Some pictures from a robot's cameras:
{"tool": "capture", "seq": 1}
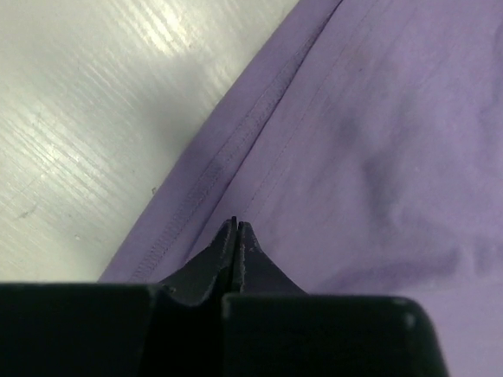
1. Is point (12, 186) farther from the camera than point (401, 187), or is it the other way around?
point (401, 187)
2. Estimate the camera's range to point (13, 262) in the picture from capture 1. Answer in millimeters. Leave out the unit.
145
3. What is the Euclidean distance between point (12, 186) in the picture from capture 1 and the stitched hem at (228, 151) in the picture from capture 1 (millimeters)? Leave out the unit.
89
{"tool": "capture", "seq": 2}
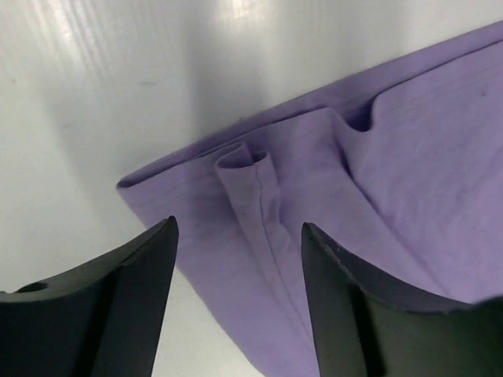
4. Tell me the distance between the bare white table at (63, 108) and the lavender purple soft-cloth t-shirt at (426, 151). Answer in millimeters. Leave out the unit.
219
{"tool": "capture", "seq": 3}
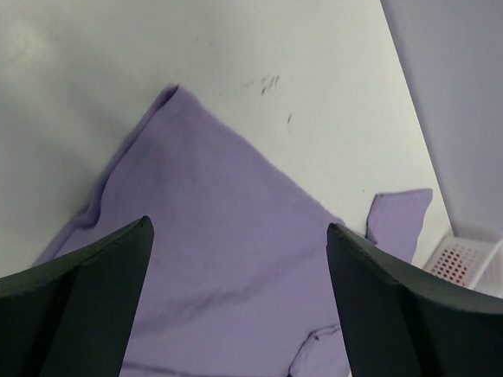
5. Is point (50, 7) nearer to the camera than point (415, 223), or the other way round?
point (50, 7)
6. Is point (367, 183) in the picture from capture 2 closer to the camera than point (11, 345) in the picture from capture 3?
No.
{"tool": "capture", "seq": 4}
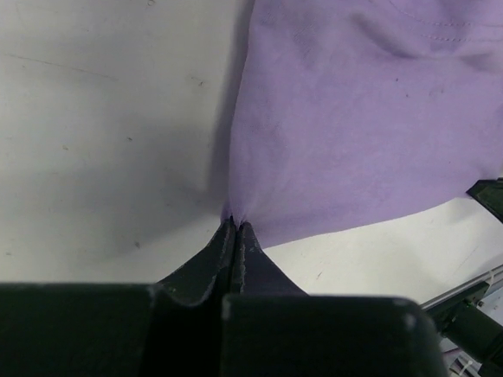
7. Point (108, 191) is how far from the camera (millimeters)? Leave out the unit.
135
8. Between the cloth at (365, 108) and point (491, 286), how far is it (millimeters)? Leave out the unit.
601
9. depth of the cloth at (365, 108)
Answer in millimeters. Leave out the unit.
181
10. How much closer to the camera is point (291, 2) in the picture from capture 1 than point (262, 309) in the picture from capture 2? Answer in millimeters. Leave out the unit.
132
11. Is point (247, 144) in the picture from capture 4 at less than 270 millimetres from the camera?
Yes.
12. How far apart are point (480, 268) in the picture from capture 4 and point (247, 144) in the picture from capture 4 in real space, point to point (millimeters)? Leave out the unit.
532
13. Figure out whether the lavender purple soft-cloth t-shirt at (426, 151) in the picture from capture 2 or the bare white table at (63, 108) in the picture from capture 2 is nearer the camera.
bare white table
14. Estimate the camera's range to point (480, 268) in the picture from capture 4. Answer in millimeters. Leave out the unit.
519
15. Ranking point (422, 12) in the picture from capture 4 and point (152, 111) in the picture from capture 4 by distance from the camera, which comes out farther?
point (422, 12) in the picture from capture 4
